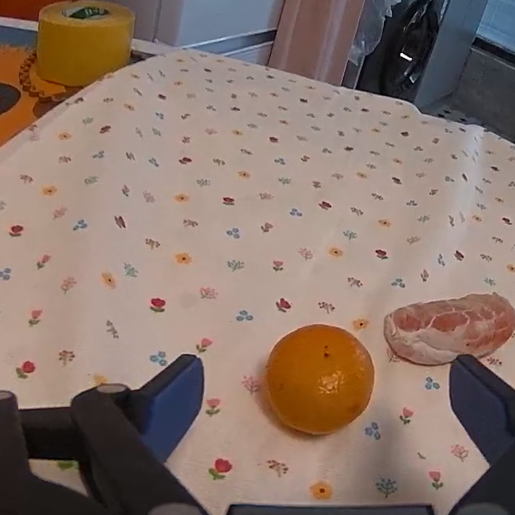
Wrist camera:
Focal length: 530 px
Query: If I exchange the positions of the orange near [321, 379] and the segment, which way does the orange near [321, 379] travel in this photo, left or right?
Result: right
Query: Claim one: the segment sits left of the orange near [321, 379]. Claim two: the segment sits right of the orange near [321, 379]. Which claim is false, the first claim or the second claim?
Result: the first claim
